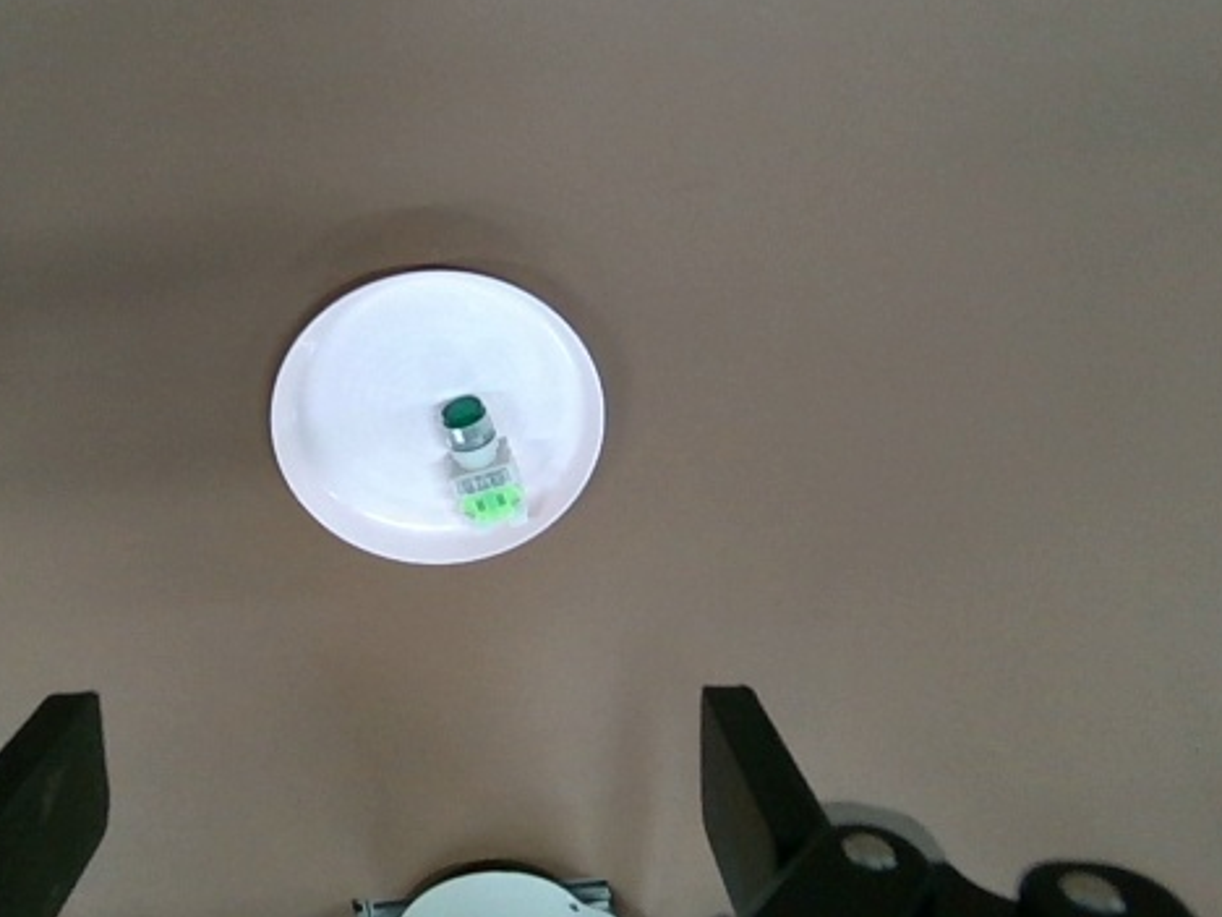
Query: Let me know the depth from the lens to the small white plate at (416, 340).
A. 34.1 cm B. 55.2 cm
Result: B.
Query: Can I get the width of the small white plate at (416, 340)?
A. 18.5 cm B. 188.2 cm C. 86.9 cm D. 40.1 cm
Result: A.
